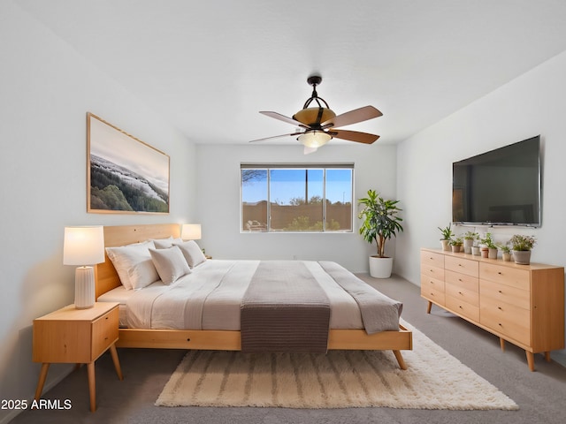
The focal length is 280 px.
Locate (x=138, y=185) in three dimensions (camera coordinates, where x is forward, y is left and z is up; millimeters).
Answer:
(3381, 1735, 313)

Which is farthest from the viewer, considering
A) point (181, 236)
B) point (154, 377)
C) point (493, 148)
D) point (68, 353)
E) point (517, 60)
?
point (181, 236)

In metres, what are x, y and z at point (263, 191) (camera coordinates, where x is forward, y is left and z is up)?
(5.84, 0.39, 0.43)

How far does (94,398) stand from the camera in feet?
5.90

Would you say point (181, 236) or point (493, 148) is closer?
point (493, 148)

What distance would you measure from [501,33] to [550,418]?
268 cm

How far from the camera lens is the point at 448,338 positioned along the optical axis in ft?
9.32

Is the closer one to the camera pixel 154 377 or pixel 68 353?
pixel 68 353

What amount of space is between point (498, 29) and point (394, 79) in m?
0.92

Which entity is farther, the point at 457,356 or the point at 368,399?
the point at 457,356

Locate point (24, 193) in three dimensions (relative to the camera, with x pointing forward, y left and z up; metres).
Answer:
(1.91, 1.76, 0.12)

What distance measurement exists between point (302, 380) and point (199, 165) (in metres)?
4.54

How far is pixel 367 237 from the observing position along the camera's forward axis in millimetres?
5445

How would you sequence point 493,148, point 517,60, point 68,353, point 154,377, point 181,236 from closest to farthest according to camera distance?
point 68,353, point 154,377, point 517,60, point 493,148, point 181,236

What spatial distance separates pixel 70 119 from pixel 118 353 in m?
2.05

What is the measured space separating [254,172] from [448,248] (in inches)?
146

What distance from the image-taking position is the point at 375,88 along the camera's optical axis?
3141 mm

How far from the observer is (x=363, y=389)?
2010mm

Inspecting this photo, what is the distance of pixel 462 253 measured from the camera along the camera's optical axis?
10.7ft

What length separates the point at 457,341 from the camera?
2779mm

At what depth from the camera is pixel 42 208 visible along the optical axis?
2.06m

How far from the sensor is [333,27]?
6.98 feet

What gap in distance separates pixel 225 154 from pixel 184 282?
3392 mm
